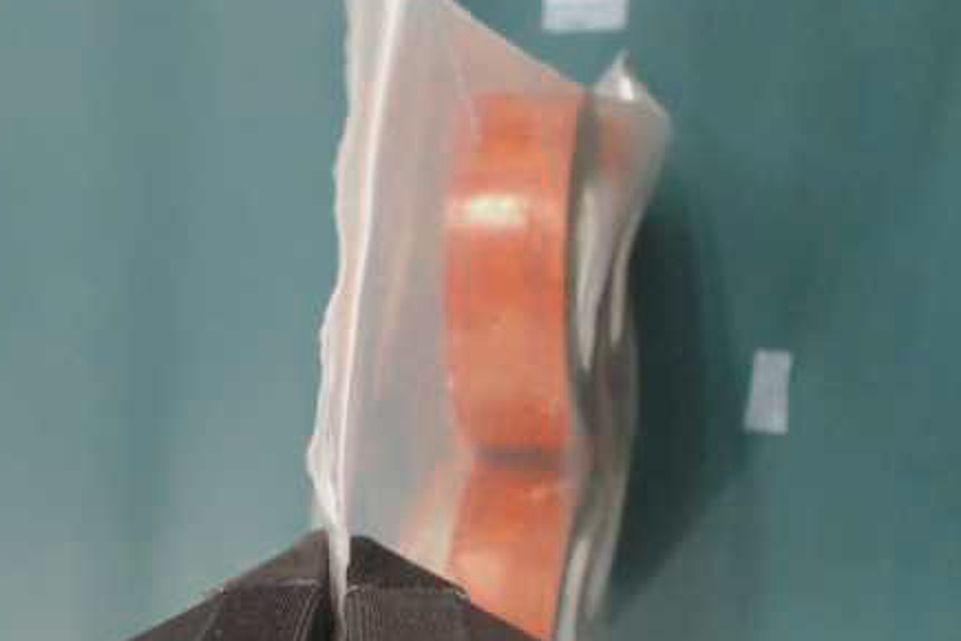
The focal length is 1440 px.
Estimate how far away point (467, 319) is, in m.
0.228
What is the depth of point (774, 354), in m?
0.324
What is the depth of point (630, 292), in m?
0.327
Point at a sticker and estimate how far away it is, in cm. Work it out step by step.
Position in the image: (613, 18)
Edges: (544, 11), (628, 11)
Size in the image = 628 - 544 = 84 px
Actual size ~ 1.8 cm
Distance = focal length * actual size / size in the image = 1440 * 1.8 / 84 = 30.9 cm
